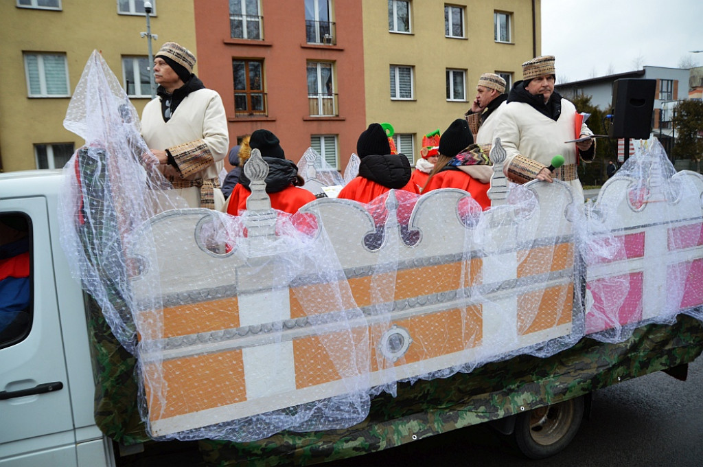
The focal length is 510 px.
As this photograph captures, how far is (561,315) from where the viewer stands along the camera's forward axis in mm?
2836

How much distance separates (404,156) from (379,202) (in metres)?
0.91

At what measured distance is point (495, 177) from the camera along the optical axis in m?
2.67

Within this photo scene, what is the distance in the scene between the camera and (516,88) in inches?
149

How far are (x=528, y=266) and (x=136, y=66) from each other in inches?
608

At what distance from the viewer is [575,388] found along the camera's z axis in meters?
2.88

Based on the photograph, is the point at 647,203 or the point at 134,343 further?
the point at 647,203

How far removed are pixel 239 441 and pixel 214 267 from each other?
732 mm

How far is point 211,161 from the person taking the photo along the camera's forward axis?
9.51 feet

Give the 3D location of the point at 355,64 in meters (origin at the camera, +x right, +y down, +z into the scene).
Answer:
(0.16, -5.96, 18.03)

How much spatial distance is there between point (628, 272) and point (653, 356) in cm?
63

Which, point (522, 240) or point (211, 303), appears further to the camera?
point (522, 240)

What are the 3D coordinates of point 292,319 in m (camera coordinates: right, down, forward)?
(-0.25, 0.37, 2.17)

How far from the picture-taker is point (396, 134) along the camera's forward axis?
62.8ft

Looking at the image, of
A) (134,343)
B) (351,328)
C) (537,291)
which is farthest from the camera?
(537,291)

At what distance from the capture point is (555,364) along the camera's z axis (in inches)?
114

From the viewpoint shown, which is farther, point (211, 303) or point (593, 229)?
point (593, 229)

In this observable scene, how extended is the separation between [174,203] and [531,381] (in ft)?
6.96

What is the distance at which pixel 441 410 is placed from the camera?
2600 millimetres

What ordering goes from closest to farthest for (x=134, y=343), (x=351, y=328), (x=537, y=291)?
(x=134, y=343)
(x=351, y=328)
(x=537, y=291)

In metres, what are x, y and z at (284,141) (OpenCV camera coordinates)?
(-2.25, -3.10, 17.12)

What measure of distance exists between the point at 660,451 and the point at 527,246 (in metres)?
1.82

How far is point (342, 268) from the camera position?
224 centimetres
